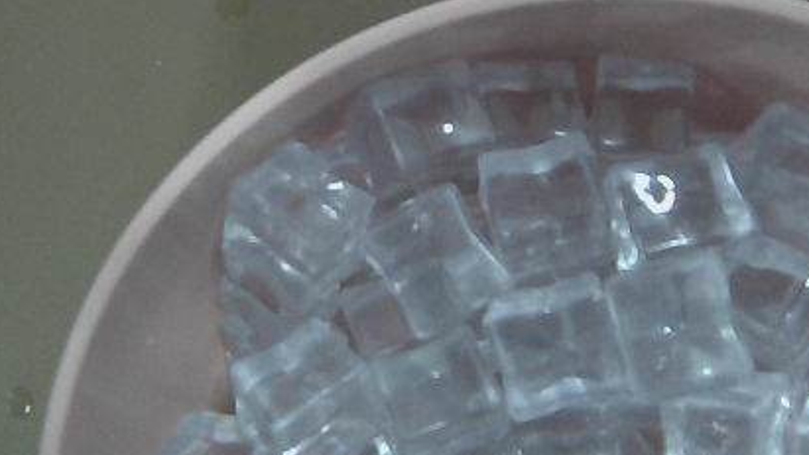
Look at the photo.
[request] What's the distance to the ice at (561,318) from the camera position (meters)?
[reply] 0.191 m.
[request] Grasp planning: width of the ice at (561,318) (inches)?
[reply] 1.0 in.
